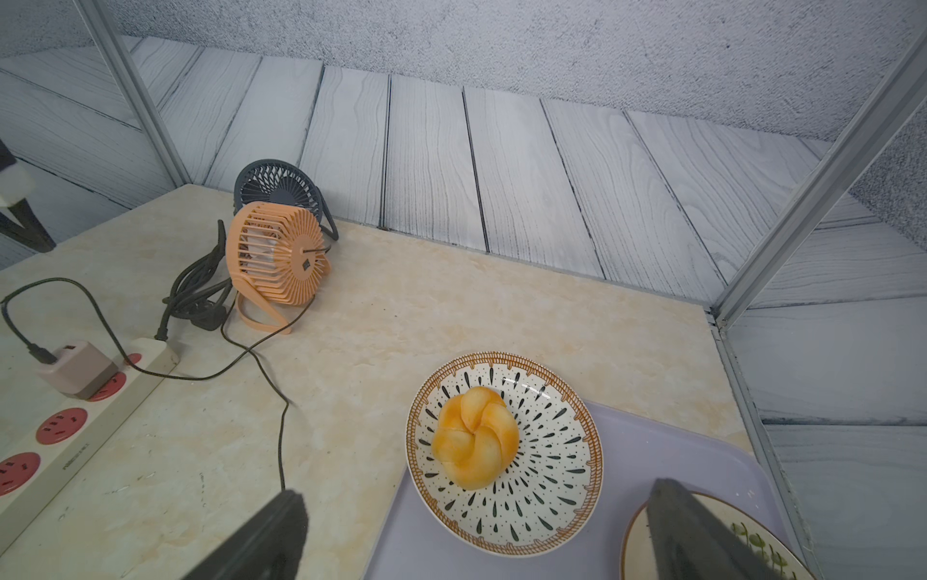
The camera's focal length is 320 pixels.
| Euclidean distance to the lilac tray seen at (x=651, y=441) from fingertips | 36.8 cm |
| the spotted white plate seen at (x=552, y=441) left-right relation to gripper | right |
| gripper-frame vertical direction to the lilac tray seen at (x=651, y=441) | down |
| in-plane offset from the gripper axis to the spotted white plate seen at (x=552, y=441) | right 9.4 cm and down 18.8 cm |
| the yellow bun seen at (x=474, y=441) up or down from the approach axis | down |
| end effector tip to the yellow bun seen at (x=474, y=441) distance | 23.3 cm |
